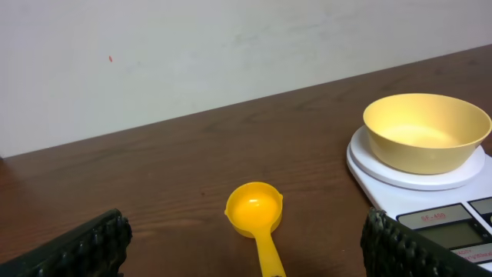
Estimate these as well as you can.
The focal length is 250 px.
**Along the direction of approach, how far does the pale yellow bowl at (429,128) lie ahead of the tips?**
about 216 millimetres

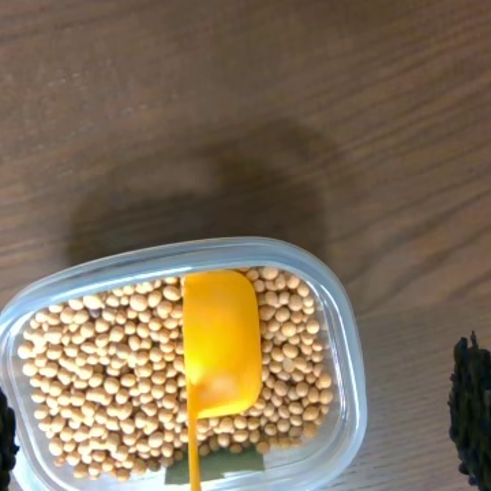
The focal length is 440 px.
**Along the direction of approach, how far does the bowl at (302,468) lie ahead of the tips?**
about 70 millimetres

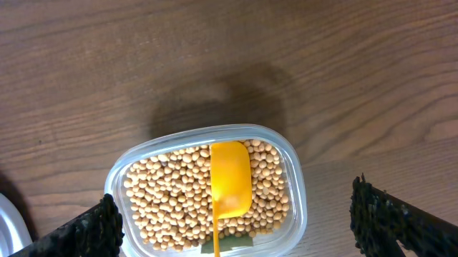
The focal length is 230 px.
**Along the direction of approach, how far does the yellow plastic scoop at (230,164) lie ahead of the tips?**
about 85 millimetres

